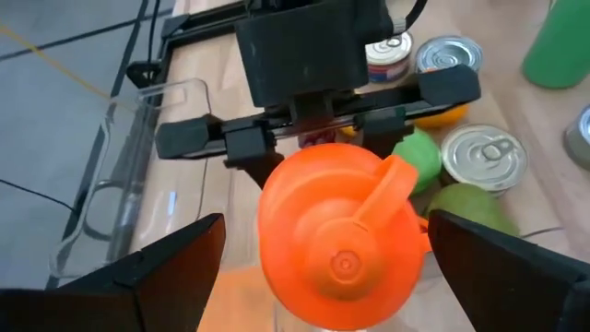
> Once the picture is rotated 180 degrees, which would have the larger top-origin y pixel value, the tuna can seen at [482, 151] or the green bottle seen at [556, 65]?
the green bottle
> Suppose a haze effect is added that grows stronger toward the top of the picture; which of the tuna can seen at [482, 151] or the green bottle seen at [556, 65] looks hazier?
the green bottle
